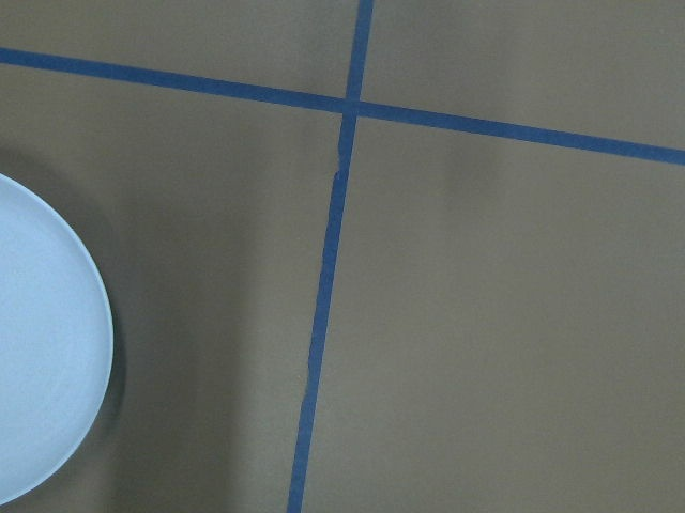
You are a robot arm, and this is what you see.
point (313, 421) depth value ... 35.0cm
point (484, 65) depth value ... 34.2cm
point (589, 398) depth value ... 35.9cm
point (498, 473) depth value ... 35.9cm
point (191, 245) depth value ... 34.0cm
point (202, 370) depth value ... 34.5cm
